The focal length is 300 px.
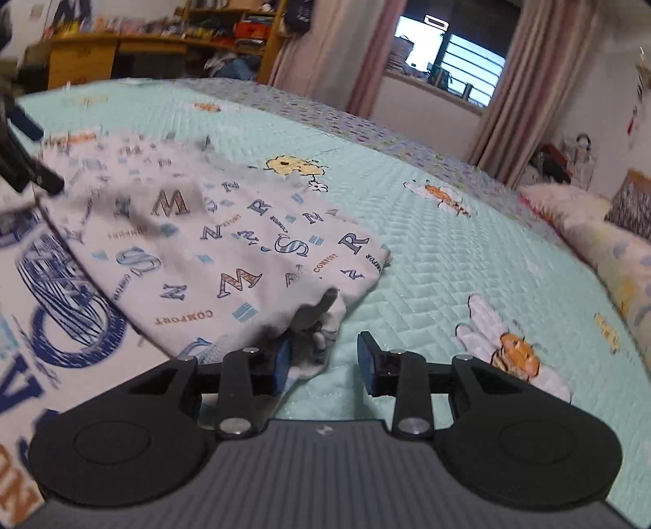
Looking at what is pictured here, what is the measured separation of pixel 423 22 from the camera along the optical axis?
220.2cm

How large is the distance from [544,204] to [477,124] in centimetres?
128.0

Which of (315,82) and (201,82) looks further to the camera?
(315,82)

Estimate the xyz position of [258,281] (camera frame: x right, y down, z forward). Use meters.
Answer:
(-0.042, 0.011, 0.187)

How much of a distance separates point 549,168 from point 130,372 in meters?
2.344

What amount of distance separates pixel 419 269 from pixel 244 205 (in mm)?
178

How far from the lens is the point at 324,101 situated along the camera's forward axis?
2.069 m

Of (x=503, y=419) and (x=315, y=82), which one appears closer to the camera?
(x=503, y=419)

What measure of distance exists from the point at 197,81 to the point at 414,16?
252.7cm

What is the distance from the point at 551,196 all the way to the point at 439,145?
128.6 centimetres

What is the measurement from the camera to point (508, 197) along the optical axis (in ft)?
3.319

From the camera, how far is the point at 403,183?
54.2 cm

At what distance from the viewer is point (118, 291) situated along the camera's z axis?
0.476 ft

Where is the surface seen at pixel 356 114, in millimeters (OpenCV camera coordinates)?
(235, -1136, 2114)

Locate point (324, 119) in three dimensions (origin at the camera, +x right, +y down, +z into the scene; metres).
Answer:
(-0.006, -0.499, 0.967)

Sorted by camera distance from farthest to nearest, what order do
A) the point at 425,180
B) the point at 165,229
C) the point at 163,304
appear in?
the point at 425,180, the point at 165,229, the point at 163,304

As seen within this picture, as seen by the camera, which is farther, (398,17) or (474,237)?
(398,17)

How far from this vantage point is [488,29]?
1994 mm

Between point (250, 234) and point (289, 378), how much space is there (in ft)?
0.429

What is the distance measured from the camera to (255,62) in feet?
6.104

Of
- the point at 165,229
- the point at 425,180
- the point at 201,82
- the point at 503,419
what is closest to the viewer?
the point at 503,419

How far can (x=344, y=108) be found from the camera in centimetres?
209.8

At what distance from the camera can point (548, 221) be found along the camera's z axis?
0.960 m
